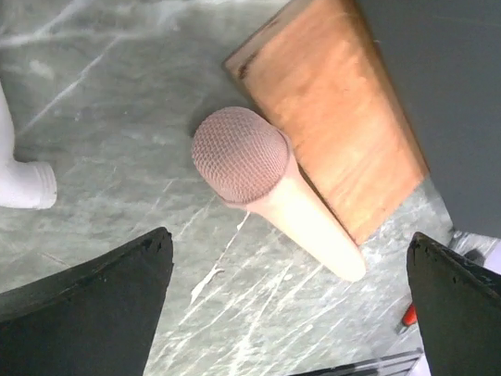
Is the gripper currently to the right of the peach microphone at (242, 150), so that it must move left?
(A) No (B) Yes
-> (B) Yes
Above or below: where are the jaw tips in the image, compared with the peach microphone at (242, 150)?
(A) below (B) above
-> (A) below
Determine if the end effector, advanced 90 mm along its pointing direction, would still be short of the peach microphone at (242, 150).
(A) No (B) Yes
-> (A) No
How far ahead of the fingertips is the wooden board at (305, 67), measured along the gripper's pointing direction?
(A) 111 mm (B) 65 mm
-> (A) 111 mm
